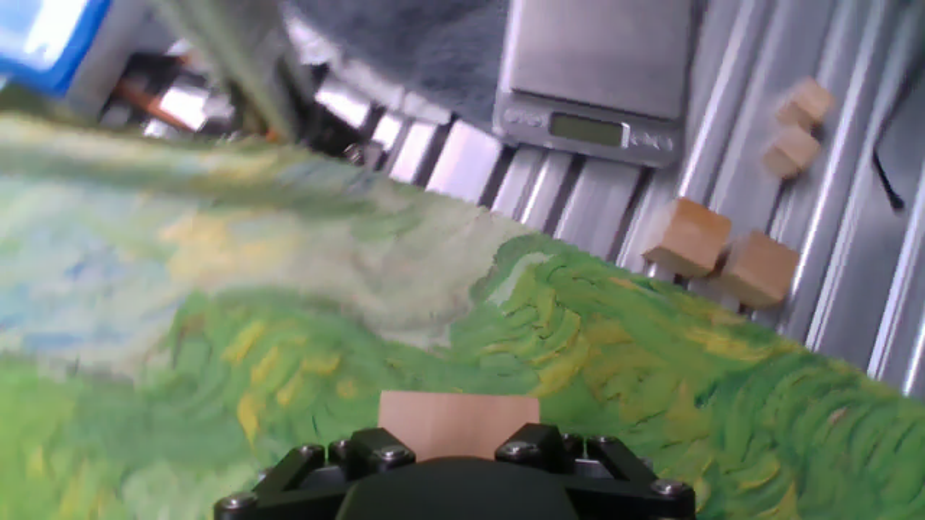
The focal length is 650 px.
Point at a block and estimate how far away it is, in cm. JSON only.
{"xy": [688, 231], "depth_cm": 35.2}
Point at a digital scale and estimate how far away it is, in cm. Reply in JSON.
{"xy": [596, 59], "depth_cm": 37.4}
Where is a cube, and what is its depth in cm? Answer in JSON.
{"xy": [791, 153], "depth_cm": 37.8}
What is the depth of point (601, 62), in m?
0.374
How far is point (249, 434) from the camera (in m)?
0.342
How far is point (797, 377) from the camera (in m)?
0.371
